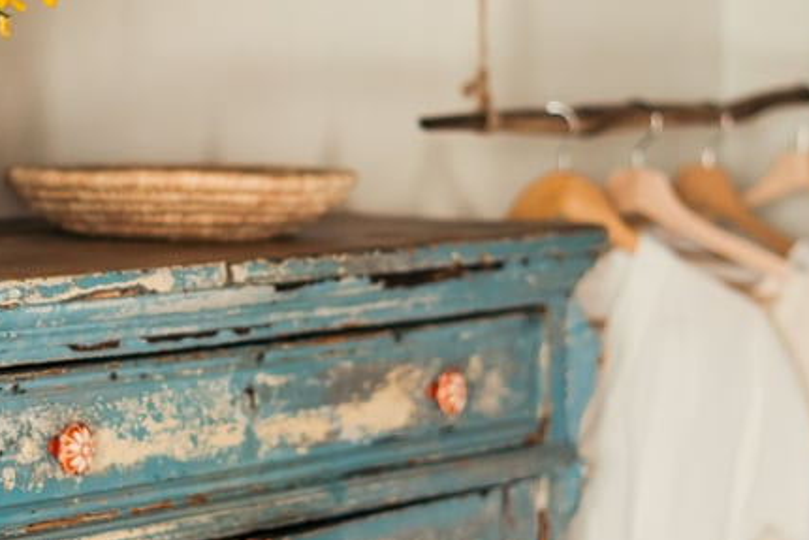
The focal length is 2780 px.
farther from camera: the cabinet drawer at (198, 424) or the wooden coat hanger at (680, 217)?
The wooden coat hanger, it's more distant.
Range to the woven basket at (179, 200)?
Somewhere near 2.69 m.
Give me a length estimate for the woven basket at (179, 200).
I'd guess 0.32 m.
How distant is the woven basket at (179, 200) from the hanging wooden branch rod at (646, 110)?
approx 0.91 m
